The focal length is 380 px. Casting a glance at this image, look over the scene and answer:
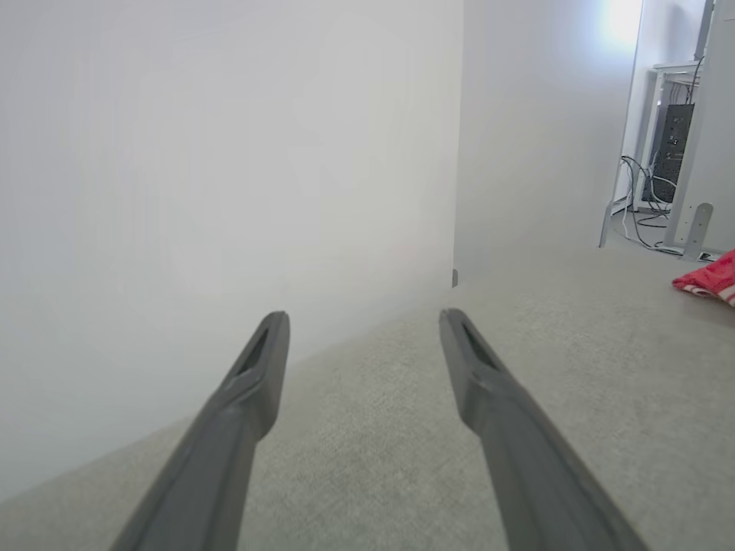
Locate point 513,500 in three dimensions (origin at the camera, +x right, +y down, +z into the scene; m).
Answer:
(0.024, 0.037, 0.063)

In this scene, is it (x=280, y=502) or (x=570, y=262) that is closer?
(x=280, y=502)

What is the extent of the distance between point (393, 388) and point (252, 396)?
0.18m

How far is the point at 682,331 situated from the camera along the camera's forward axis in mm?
271

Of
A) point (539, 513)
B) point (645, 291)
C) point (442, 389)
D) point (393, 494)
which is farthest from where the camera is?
point (645, 291)

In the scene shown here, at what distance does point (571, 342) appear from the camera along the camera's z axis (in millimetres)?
271

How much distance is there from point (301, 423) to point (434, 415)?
0.255ft

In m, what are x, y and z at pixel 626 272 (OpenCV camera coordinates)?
(0.262, -0.003, 0.380)

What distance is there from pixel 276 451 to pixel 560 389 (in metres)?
0.17

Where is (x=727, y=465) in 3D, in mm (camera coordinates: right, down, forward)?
(167, 88, 170)

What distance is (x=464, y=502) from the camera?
166mm

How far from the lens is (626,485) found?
0.17 metres

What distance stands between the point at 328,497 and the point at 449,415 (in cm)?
7.9

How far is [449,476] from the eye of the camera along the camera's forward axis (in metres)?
0.18

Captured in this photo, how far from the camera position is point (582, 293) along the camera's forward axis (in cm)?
34.1

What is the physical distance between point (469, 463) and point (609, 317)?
191mm

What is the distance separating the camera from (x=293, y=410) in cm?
23.7

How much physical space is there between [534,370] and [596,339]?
63 millimetres

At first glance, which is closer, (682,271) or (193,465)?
(193,465)

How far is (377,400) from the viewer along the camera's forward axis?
0.24 meters

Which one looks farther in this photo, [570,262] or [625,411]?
[570,262]

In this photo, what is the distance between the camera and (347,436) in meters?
0.21

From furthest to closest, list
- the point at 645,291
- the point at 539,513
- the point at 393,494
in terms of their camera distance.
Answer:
the point at 645,291 > the point at 393,494 > the point at 539,513
